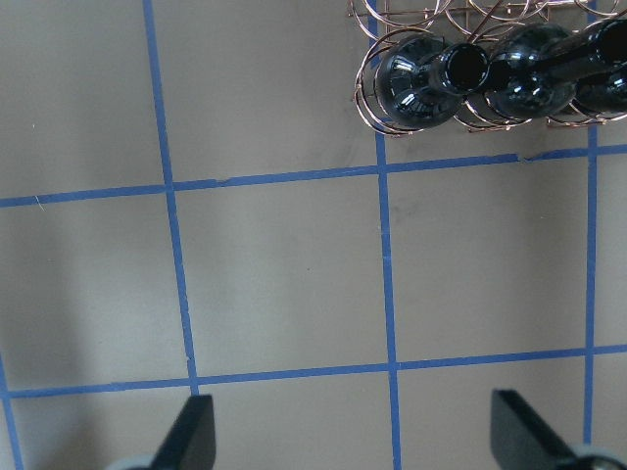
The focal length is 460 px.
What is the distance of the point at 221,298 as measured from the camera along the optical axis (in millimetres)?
544

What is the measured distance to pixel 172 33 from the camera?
0.498 meters

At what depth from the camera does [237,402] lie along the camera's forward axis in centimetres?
56.5

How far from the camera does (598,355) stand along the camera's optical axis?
55.0 centimetres

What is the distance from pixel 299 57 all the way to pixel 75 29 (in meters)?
0.247

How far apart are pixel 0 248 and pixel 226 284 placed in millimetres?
272

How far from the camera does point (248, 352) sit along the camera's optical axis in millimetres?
554

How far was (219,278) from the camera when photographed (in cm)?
54.0

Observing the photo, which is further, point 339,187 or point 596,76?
point 339,187

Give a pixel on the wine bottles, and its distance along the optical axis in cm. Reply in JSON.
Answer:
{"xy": [422, 82], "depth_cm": 32.0}

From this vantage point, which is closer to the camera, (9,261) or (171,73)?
(171,73)

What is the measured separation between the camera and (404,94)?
33.7 cm

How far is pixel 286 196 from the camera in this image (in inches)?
20.63

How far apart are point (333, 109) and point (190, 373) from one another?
1.179 ft

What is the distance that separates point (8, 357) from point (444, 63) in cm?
59.9

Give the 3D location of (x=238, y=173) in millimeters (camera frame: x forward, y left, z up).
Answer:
(521, 88, 70)

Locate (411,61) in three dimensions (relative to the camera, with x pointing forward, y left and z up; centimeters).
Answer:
(32.9, -7.0, 12.6)

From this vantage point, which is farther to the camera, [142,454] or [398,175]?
[142,454]
